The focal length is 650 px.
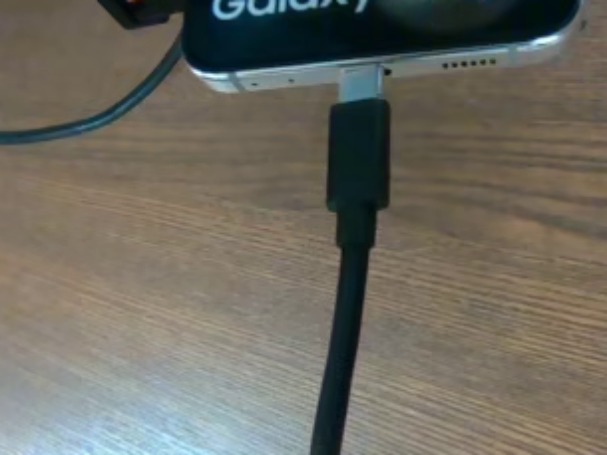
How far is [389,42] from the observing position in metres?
0.112

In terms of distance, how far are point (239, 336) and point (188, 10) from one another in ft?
0.578

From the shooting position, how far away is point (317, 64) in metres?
0.115

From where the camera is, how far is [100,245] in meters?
0.345

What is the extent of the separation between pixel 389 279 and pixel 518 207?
5.4cm

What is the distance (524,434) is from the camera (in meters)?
0.202

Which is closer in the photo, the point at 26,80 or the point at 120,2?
the point at 120,2

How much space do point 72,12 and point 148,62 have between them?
0.092m

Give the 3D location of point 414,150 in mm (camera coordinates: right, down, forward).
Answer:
(43, -30, 250)

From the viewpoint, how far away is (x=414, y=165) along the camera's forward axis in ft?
0.813

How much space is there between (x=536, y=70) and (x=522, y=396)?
0.114 meters

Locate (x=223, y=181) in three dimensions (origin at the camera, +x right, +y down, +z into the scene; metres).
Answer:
(-0.037, -0.021, 0.304)

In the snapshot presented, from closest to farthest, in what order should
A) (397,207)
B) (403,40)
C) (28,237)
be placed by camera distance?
(403,40) → (397,207) → (28,237)

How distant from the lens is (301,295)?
26.4 centimetres

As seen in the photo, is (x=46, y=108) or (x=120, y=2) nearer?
(x=120, y=2)

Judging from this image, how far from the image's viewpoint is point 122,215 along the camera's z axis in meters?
0.341

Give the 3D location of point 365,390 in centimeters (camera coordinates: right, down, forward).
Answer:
(2.3, 6.1, 23.8)

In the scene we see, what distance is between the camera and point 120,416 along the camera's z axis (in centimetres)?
30.9

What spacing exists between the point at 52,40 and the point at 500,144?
30.7 centimetres

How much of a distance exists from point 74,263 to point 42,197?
56mm

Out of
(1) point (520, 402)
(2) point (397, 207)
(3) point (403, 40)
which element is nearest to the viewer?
(3) point (403, 40)

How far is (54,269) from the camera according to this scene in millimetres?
363
